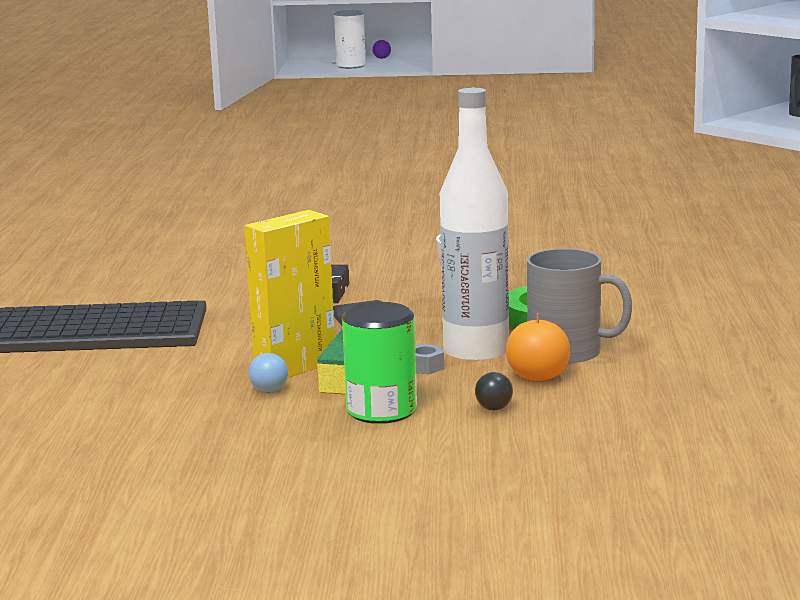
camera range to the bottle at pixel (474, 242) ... 1.72 m
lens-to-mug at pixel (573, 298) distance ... 1.73 m
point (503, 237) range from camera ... 1.74 m
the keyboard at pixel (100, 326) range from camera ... 1.87 m
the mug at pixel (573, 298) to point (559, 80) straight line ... 1.66 m
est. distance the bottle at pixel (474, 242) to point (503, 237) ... 0.04 m
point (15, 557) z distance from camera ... 1.35 m
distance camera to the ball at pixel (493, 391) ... 1.61 m
